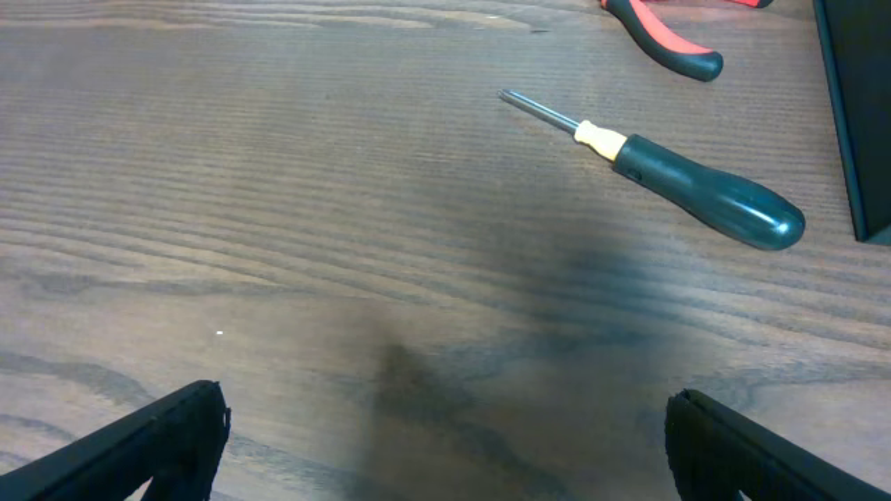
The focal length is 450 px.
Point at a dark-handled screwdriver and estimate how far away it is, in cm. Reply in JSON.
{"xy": [726, 199], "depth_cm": 18.1}
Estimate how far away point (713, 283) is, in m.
0.181
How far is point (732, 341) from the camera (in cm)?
17.0
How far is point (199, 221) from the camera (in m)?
0.232
